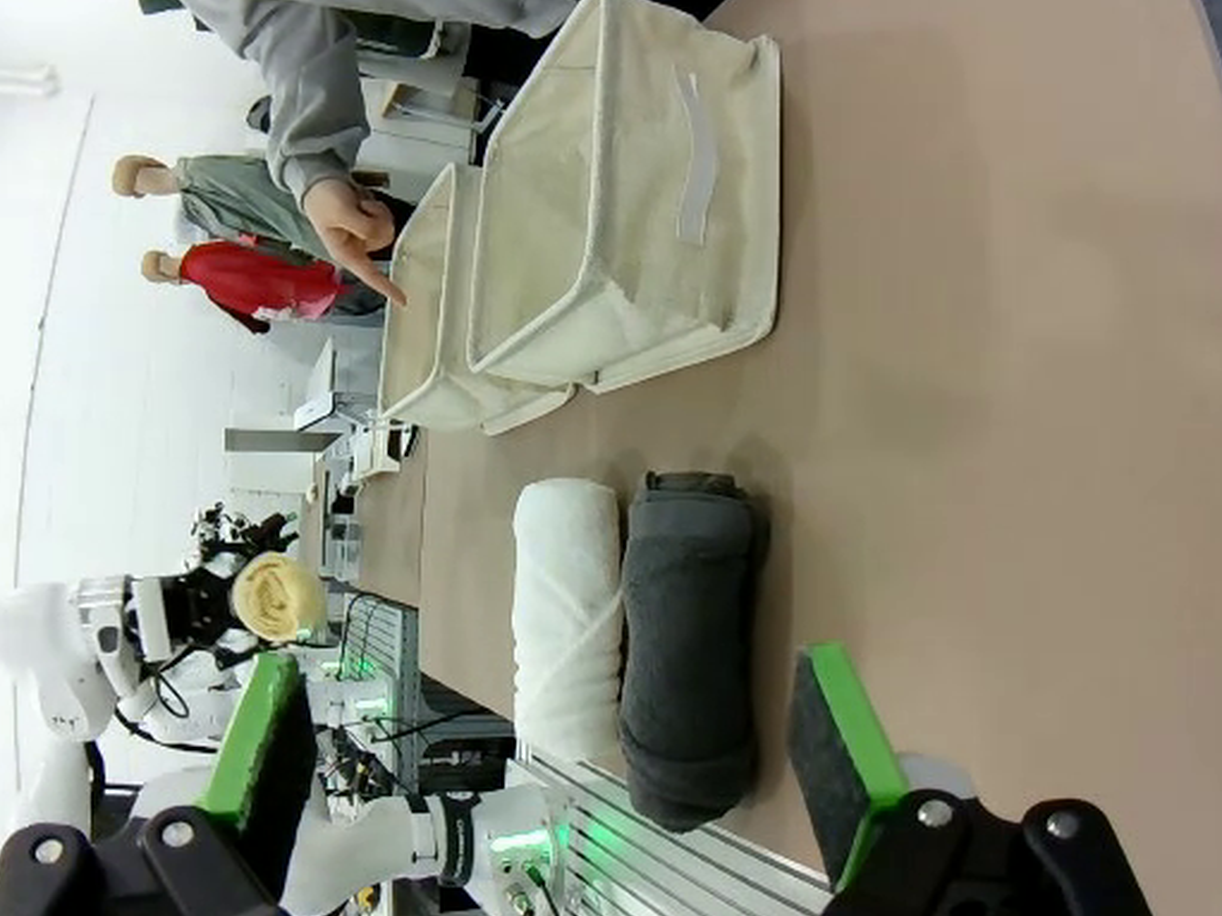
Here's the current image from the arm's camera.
> In the real world, how wide is the dark grey towel at x=694, y=529 in centimeters?
around 7.1 centimeters
> Is the dark grey towel at x=694, y=529 nearer to the camera than the white towel at x=567, y=606, or the other way round?
the dark grey towel
